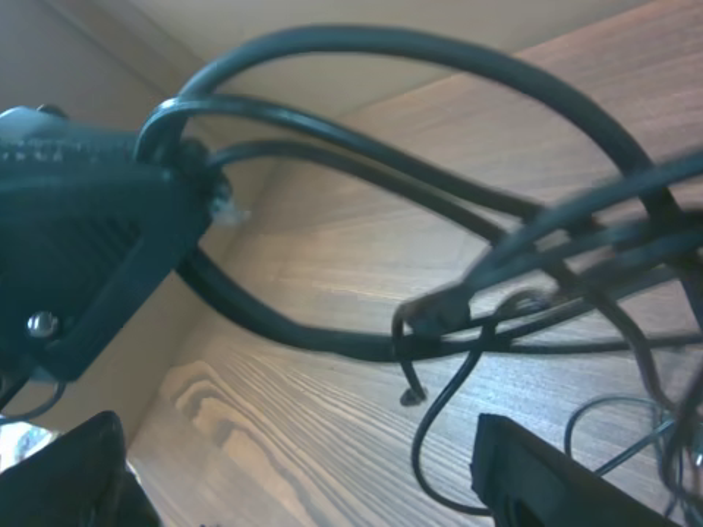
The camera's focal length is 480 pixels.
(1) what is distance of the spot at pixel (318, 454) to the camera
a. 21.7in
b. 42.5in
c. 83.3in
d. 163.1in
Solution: a.
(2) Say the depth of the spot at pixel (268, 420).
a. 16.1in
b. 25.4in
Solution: b.
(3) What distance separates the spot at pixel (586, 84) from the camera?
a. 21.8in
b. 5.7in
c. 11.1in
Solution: a.
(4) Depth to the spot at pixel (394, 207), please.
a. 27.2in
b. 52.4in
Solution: a.
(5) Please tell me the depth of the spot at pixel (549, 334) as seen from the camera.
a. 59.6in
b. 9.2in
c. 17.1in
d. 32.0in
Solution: c.
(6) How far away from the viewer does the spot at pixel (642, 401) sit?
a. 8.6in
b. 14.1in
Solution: b.
